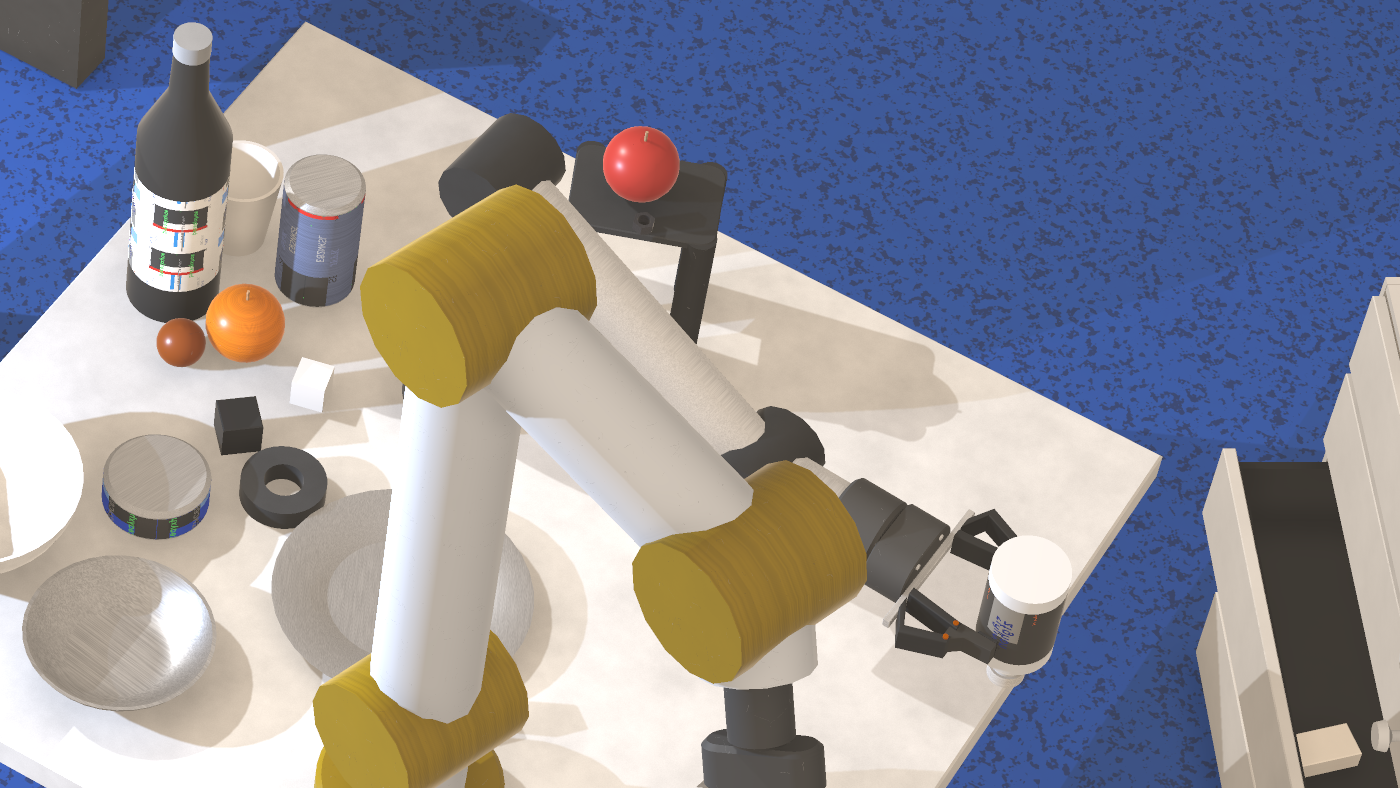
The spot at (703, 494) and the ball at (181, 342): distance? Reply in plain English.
The segment joining the spot at (703, 494) and the ball at (181, 342) has a length of 2.7 feet.
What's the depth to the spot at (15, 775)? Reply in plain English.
Looking through the camera, the spot at (15, 775) is about 16.1 feet away.
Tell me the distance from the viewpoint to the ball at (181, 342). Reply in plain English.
Seen from the camera, the ball at (181, 342) lies at a depth of 14.3 feet.
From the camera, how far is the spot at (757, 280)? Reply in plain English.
The spot at (757, 280) sits 14.8 feet from the camera.
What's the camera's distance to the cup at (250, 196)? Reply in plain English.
The cup at (250, 196) is at a depth of 14.7 feet.
